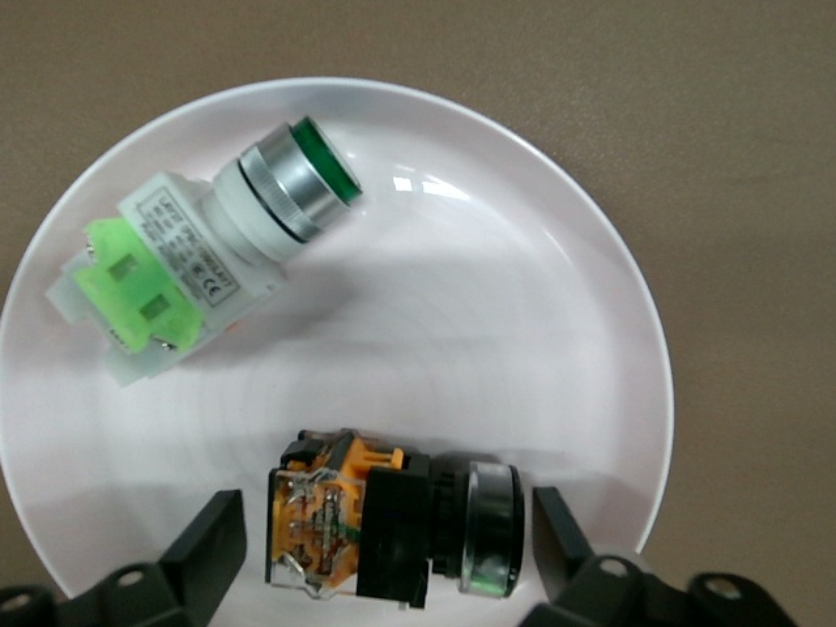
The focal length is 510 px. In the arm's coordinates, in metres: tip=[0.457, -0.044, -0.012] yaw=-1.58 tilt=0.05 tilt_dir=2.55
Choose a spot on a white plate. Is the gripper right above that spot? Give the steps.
White plate: pixel (474, 314)
Spot straight below the gripper: (387, 499)
Offset right in the image ≈ 0.027 m
Offset up in the image ≈ 0.062 m
Image right, in the arm's axes = (cos(yaw), sin(yaw)) = (cos(-1.58), sin(-1.58)) = (-0.009, -1.000)
Image up, in the arm's axes = (-sin(yaw), cos(yaw)) = (1.000, -0.009)
Move = offset right × image right + offset up × image up = 0.027 × (-0.009, -1.000) + 0.062 × (1.000, -0.009) = (0.062, -0.028) m
Goal = tip + move = (0.457, -0.044) + (0.062, -0.028) = (0.519, -0.072) m
Distance to move = √(0.062² + (-0.028)²) = 0.068 m
Lined up (within 0.02 m)? 0.068 ≥ 0.02, so no
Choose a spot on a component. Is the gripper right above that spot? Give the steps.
Component: pixel (372, 510)
Spot straight below the gripper: (387, 499)
Offset right in the image ≈ 0.000 m
Offset up in the image ≈ 0.016 m (measured in the arm's xy plane; from this camera angle, the point appears below the landing spot)
Image right, in the arm's axes = (cos(yaw), sin(yaw)) = (cos(-1.58), sin(-1.58)) = (-0.009, -1.000)
Image up, in the arm's axes = (-sin(yaw), cos(yaw)) = (1.000, -0.009)
Move = offset right × image right + offset up × image up = 0.000 × (-0.009, -1.000) + 0.016 × (1.000, -0.009) = (0.016, 0.000) m
Goal = tip + move = (0.457, -0.044) + (0.016, 0.000) = (0.473, -0.044) m
Distance to move = √(0.016² + 0.000²) = 0.016 m
Lined up (within 0.02 m)? 0.016 < 0.02, so yes
